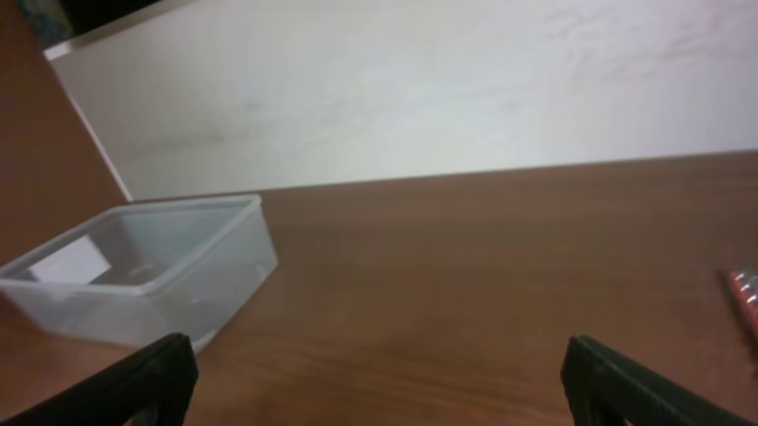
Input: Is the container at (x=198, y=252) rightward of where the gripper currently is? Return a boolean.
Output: False
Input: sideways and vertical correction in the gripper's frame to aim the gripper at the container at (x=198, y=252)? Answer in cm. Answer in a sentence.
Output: Go 18 cm left and 13 cm down.
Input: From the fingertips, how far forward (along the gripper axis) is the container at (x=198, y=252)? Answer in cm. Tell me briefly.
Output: Looks like 26 cm.
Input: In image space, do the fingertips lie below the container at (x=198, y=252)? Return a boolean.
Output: True.
